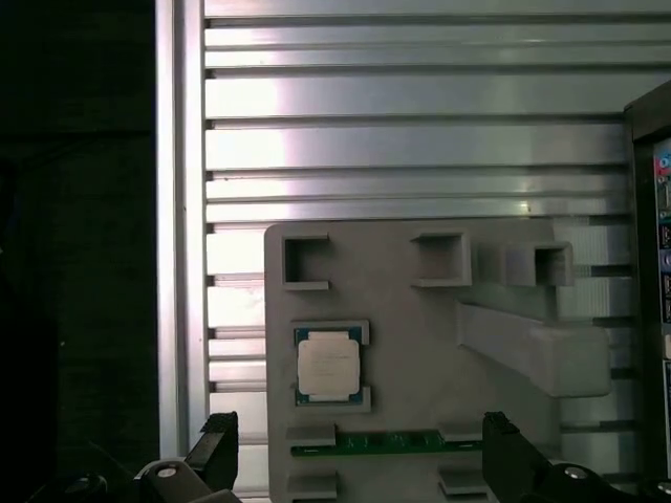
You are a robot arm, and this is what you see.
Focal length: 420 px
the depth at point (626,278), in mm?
About 318 mm.

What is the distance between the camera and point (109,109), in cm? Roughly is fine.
About 115 cm.

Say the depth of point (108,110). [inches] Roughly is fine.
About 45 in.

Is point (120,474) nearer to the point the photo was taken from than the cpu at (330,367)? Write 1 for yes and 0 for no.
0

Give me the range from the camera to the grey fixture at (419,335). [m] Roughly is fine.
About 0.31 m.

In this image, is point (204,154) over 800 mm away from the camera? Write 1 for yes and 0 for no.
0

